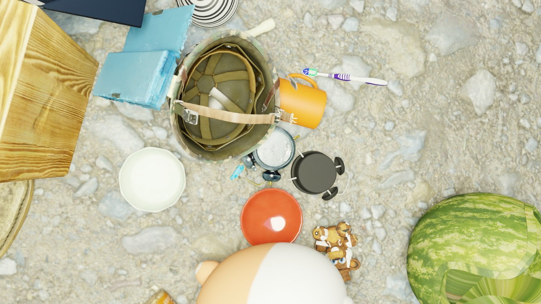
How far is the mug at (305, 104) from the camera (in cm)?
75.8
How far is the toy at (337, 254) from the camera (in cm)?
76.5
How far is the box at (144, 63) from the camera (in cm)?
65.0
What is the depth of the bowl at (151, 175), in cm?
71.5
